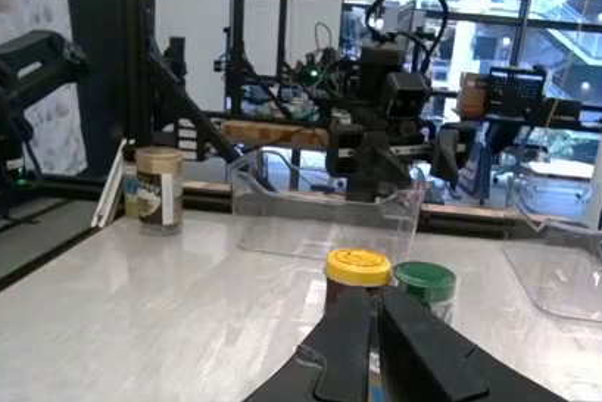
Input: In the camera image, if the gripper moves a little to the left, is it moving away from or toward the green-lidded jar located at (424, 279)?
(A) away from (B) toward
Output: A
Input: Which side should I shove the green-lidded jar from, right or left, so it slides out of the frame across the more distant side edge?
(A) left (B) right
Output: B
